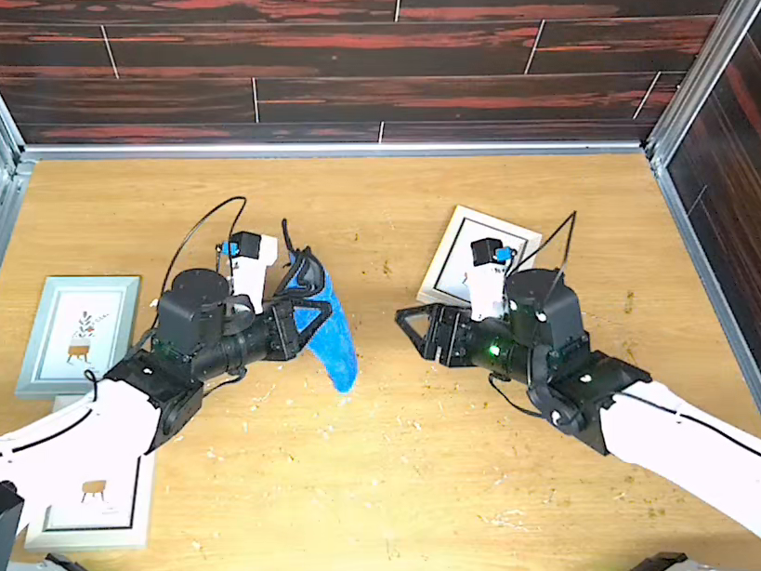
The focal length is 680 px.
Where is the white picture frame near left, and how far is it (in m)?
(112, 505), 0.839 m
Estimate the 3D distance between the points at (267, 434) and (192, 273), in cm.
33.0
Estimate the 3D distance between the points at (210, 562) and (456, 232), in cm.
59.9
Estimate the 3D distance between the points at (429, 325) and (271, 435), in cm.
28.9
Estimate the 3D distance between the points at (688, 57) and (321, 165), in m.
0.63
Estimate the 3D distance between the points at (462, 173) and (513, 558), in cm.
62.4
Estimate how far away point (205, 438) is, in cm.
90.6
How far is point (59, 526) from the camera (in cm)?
81.9
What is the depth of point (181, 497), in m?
0.85
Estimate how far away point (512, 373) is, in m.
0.71
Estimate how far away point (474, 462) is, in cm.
88.4
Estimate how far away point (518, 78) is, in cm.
113.6
